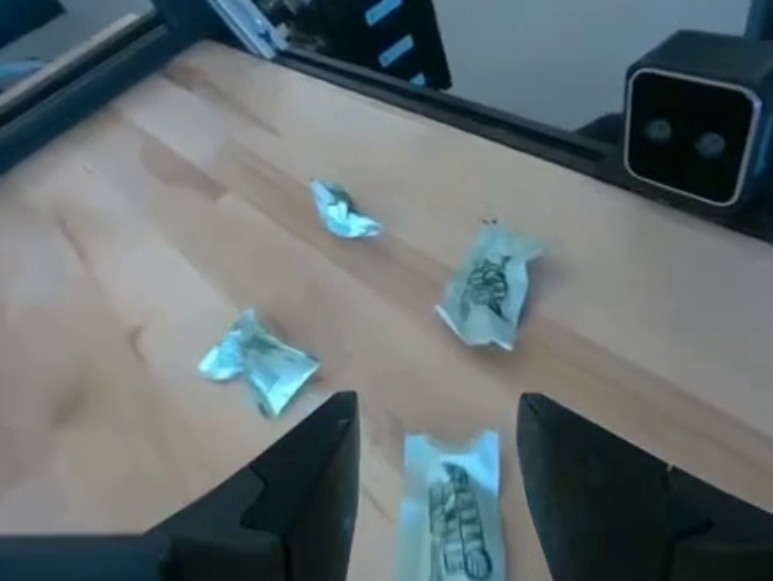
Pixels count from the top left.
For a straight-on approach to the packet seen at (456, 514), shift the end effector 0.01 m to the right and 0.05 m down.
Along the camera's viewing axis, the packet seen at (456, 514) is 0.16 m out.
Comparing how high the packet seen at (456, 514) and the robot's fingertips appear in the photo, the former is lower.
